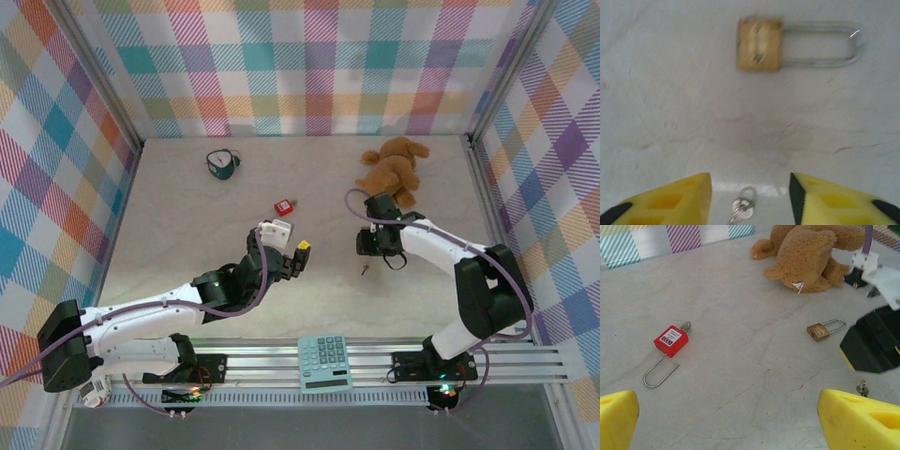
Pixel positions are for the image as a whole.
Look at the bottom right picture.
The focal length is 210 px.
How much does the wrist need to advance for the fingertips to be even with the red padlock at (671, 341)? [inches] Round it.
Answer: 9 inches
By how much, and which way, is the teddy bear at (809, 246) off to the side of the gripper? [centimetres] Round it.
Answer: right 15 centimetres
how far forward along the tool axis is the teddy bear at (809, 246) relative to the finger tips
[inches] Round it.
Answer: 13 inches
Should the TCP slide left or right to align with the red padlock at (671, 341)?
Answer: left
